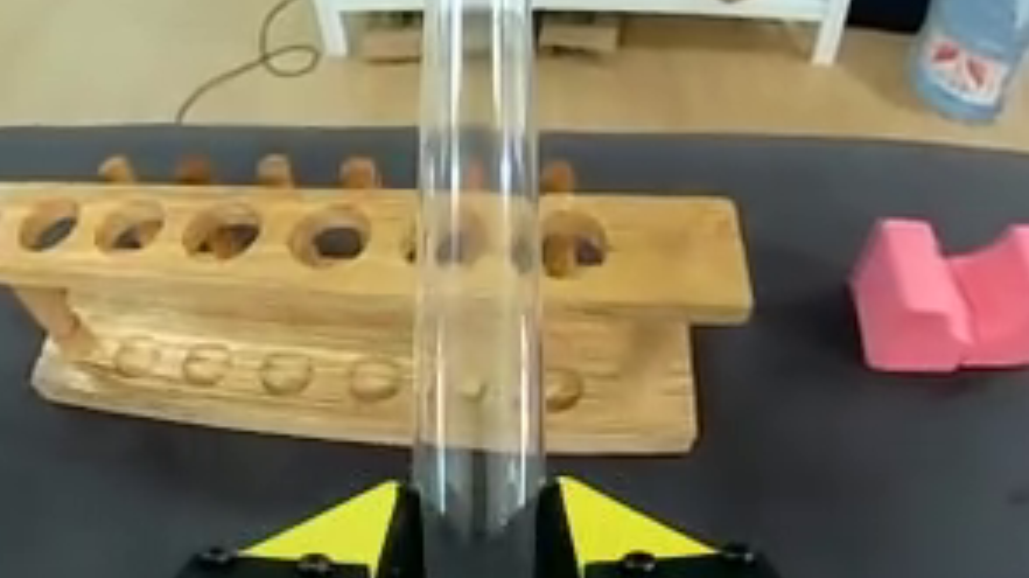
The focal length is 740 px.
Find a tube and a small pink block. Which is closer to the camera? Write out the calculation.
Tube: pixel (481, 439), depth ≈ 9.9 cm
Small pink block: pixel (915, 331), depth ≈ 22.8 cm
Comparison: 9.9 < 22.8
Answer: tube
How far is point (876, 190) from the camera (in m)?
0.306
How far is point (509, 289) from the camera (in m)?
0.105
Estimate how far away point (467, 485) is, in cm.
9.9
